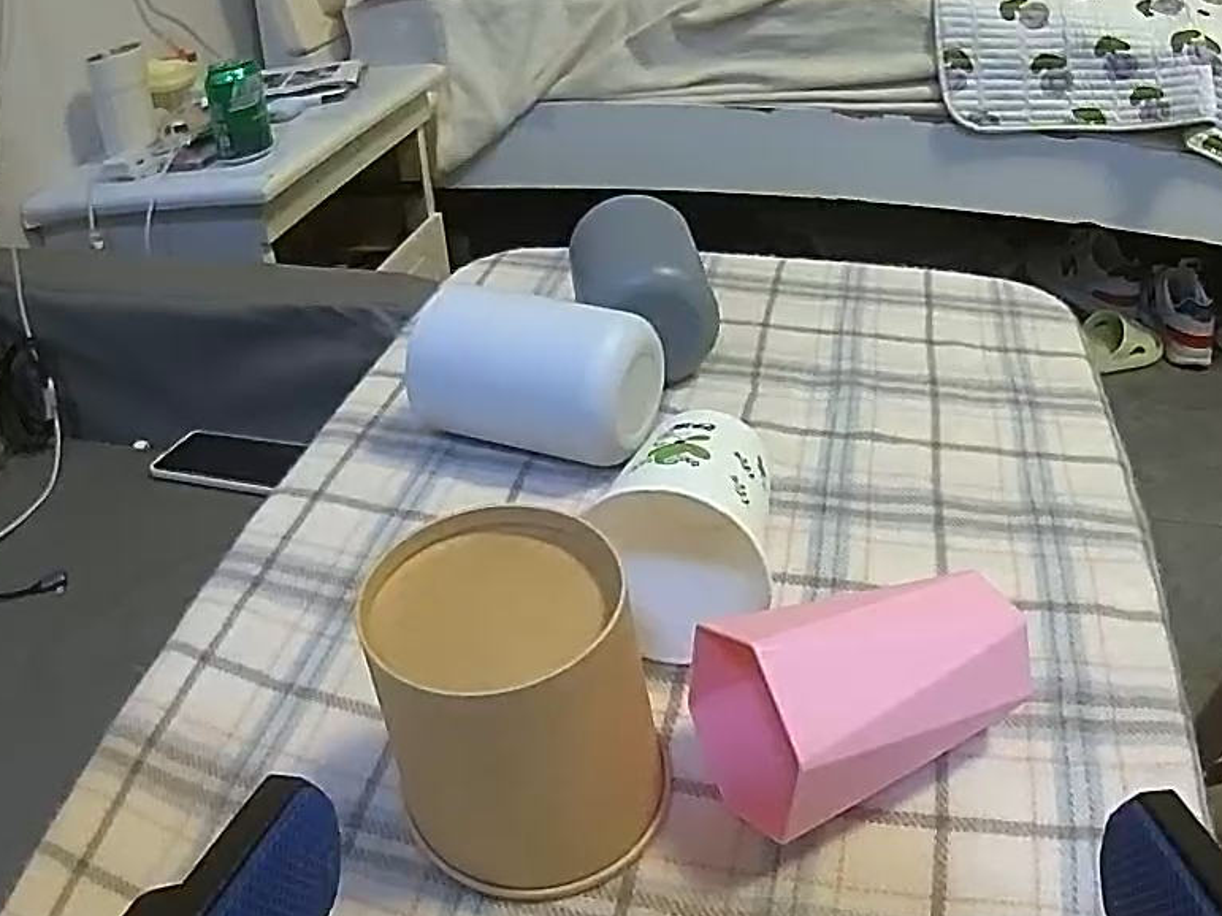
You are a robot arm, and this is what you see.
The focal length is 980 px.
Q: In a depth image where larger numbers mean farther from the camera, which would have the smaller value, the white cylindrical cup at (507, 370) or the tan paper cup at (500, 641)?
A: The tan paper cup.
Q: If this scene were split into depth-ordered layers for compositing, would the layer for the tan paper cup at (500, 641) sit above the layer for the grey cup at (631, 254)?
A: Yes.
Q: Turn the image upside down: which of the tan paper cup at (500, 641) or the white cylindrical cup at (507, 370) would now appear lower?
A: The white cylindrical cup.
